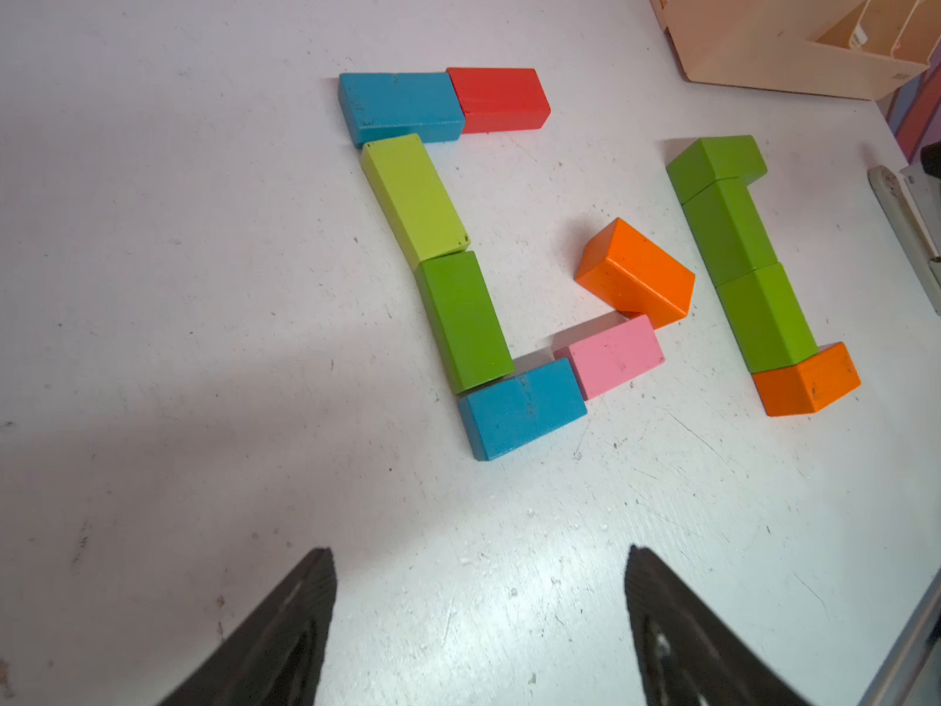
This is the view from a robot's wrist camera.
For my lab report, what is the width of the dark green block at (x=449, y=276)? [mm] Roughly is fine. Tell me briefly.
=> The dark green block at (x=449, y=276) measures 31mm across.
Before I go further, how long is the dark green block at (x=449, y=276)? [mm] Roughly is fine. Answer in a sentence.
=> Lengthwise, the dark green block at (x=449, y=276) comes in at around 60mm.
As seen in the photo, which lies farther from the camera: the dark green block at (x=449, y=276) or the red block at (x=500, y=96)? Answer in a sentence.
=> Given the dark green block at (x=449, y=276) and the red block at (x=500, y=96), the farther one from the lens is the red block.
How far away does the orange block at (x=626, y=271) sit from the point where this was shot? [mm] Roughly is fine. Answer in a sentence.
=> Relative to the camera, the orange block at (x=626, y=271) sits at a depth of 213mm.
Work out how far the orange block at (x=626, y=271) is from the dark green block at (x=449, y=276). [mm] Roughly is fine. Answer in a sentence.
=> The vector from the orange block at (x=626, y=271) to the dark green block at (x=449, y=276) has a length of 97mm.
